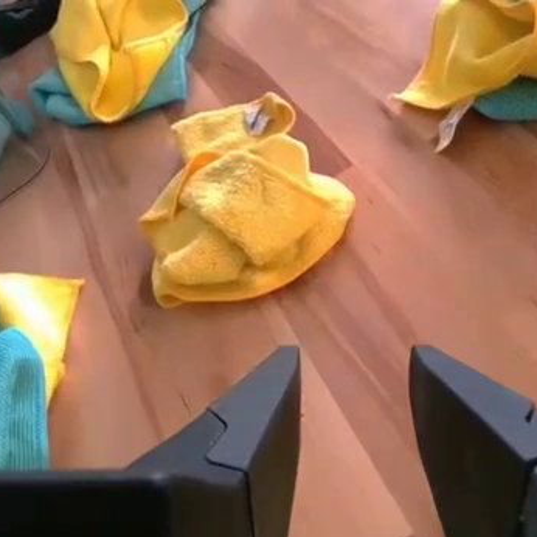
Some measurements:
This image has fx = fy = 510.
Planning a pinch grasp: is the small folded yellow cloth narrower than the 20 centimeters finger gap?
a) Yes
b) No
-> a) Yes
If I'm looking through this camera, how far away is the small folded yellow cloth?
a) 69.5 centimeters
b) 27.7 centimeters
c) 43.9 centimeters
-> b) 27.7 centimeters
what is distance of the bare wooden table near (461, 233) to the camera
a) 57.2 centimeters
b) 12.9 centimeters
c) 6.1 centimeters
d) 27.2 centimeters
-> d) 27.2 centimeters
